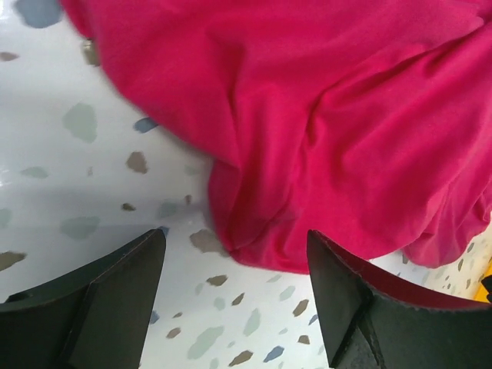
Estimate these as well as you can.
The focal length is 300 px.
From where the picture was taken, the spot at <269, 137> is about 14 centimeters away.
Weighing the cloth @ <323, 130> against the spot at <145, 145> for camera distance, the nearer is the spot at <145, 145>.
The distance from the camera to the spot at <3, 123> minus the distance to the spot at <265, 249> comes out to -6 centimeters.
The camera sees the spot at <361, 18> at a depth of 12 centimeters.
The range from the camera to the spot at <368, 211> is 18 centimeters.
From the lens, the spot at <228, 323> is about 20 centimeters away.
